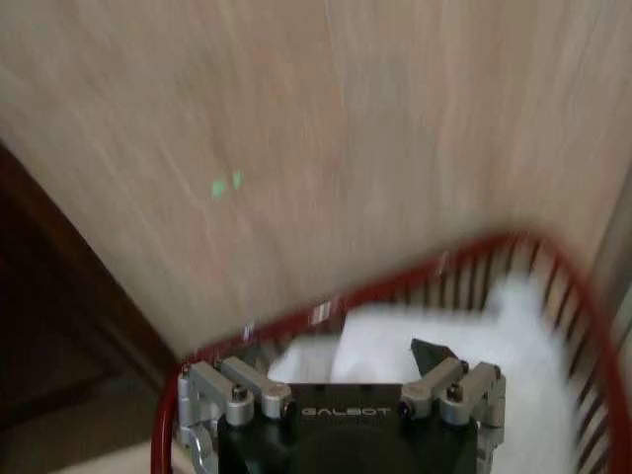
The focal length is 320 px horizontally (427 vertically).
depth at the surface at x=181, y=60 - 230 mm.
the surface at x=247, y=113 to the surface at x=200, y=444 dist - 181 mm.
distance from camera to the surface at x=247, y=113 - 254 mm.
the surface at x=144, y=185 distance from lens - 278 mm.
